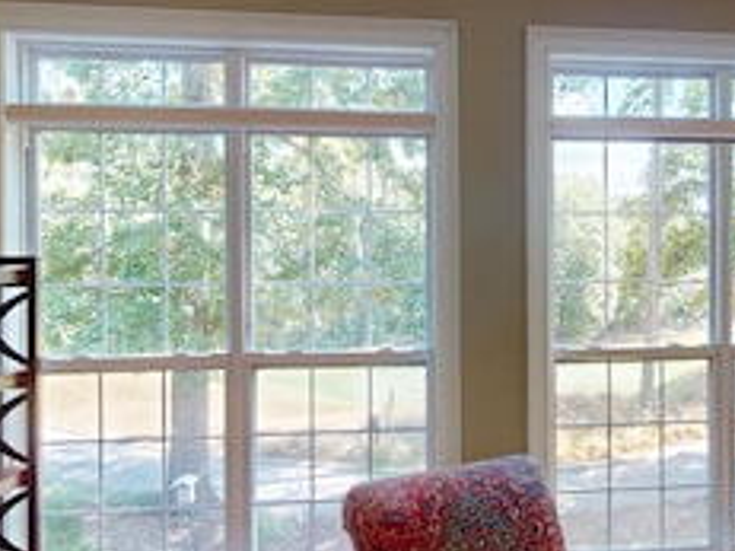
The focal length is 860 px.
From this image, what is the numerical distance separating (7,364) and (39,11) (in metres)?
1.28

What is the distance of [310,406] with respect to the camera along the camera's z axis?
346 centimetres

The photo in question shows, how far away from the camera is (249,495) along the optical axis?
135 inches

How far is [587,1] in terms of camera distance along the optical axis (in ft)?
11.0

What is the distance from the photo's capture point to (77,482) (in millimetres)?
3473

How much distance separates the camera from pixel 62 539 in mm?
3454

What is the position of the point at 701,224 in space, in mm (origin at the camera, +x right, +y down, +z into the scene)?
(1410, -215, 3412)

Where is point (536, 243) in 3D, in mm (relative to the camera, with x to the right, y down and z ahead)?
(685, -123, 3333)

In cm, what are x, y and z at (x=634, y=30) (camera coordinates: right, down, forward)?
(108, -97, 334)

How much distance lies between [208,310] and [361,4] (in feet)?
4.28

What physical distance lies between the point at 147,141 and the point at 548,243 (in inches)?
62.1

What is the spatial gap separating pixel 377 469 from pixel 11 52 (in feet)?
6.72

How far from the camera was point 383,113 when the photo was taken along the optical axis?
3.40 metres

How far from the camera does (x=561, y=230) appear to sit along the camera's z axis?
3.43 m

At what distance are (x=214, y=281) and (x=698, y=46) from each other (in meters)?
2.13

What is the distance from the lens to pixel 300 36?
3.39m

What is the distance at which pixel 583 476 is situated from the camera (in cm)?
340

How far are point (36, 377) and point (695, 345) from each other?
248 centimetres
